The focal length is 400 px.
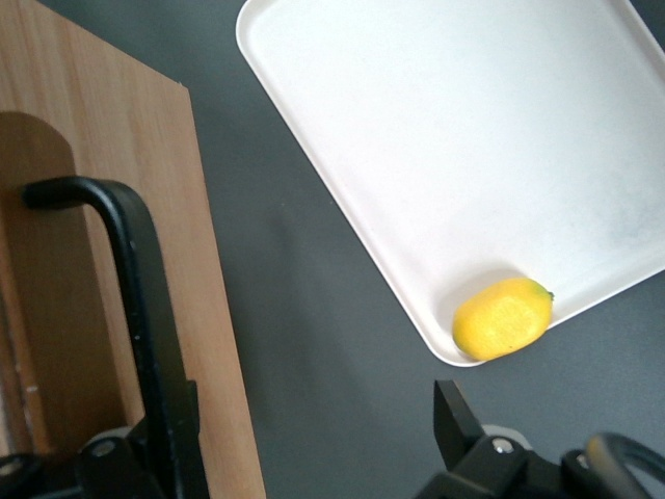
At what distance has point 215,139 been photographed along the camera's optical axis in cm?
39.2

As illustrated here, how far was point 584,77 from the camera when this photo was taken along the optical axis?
31.8cm

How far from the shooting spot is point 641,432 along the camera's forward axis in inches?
13.40

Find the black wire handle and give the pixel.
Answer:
[124,270]

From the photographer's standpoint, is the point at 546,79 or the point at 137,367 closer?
the point at 137,367

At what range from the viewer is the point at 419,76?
1.129ft

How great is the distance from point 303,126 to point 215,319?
0.221 meters

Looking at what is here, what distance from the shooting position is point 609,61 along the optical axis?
313 mm

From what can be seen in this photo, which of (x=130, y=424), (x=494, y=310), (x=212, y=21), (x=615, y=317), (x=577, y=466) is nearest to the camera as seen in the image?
(x=577, y=466)

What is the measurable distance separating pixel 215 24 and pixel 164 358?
1.215ft

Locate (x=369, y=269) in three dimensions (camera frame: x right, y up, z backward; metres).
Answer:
(0.030, -0.018, -0.374)

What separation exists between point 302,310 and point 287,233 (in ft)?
0.252

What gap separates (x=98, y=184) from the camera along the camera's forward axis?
0.360 ft

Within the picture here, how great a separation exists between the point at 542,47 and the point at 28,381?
0.386 metres

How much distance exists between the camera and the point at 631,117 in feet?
1.031

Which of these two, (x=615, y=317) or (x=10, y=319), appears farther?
(x=615, y=317)

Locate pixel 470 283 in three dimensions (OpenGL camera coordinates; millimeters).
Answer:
(117, -30, -354)

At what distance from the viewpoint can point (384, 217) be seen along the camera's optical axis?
1.191 feet
